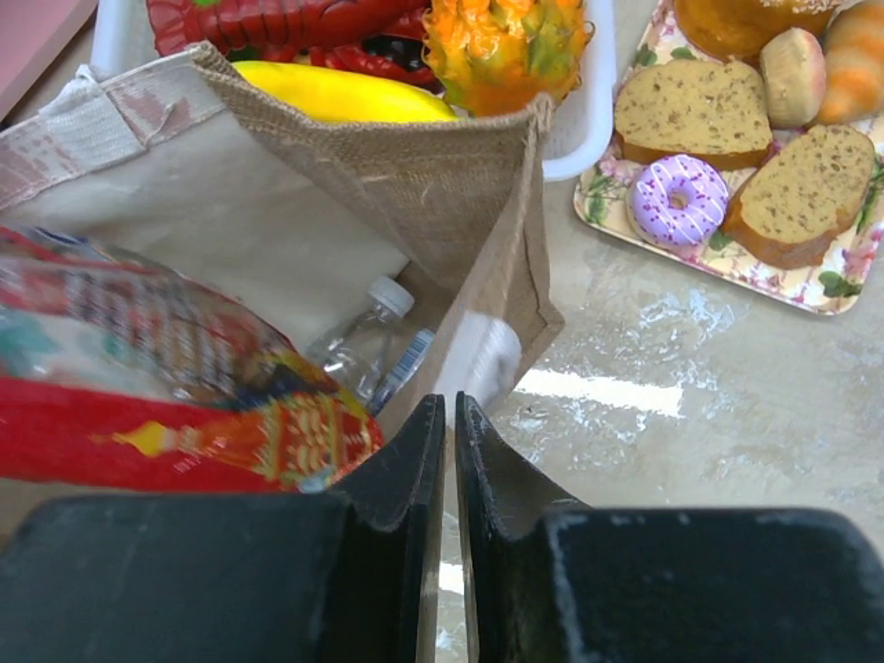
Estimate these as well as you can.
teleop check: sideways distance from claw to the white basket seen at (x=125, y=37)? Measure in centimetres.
Laterally, the white basket seen at (x=125, y=37) lies away from the gripper tips by 23.2 cm left.
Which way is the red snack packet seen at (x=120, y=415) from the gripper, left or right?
Measured against the claw, the red snack packet seen at (x=120, y=415) lies left.
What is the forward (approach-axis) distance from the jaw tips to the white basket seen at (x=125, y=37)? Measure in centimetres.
The white basket seen at (x=125, y=37) lies ahead of the gripper tips, along the gripper axis, by 32.6 cm.
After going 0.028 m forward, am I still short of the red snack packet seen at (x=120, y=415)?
no
